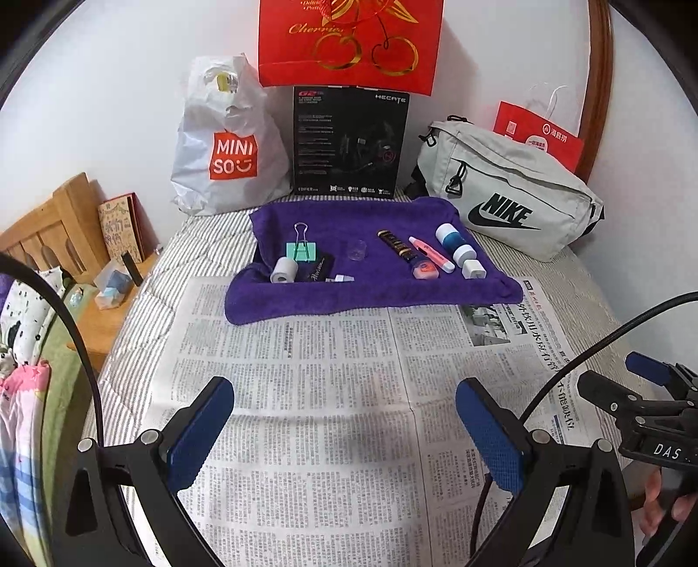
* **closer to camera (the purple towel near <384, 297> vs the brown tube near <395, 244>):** The purple towel
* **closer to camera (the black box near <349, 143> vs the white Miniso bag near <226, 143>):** The white Miniso bag
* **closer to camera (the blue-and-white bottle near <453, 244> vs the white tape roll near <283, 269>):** The white tape roll
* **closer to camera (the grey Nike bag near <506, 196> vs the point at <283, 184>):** The grey Nike bag near <506, 196>
